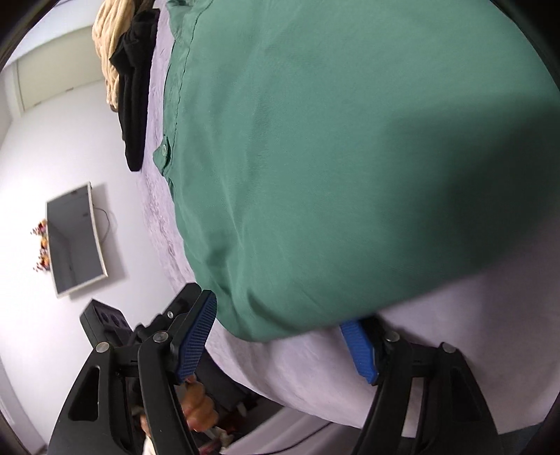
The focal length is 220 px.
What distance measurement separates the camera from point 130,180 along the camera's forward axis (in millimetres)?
1323

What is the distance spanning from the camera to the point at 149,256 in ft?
4.090

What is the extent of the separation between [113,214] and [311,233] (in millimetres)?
1604

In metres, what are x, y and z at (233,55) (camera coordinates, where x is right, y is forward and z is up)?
(-0.023, 0.086, 0.102)

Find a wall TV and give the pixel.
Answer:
(75, 238)

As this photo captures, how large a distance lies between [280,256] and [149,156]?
45.0 cm

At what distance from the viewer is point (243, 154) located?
10.4cm

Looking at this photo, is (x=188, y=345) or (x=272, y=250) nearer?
(x=188, y=345)

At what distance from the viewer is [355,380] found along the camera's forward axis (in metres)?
0.109

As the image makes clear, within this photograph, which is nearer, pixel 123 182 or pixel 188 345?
pixel 188 345

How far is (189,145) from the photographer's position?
0.160 metres

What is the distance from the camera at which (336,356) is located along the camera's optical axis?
0.383 ft

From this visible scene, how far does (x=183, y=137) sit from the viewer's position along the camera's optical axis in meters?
0.165

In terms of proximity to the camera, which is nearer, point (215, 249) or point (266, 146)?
point (266, 146)

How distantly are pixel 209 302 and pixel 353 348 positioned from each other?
79 mm

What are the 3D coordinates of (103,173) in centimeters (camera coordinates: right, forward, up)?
(-132.2, 121.3, 49.9)

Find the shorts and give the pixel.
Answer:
[350, 157]

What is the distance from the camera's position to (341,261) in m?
0.073

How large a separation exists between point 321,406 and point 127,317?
1.347m
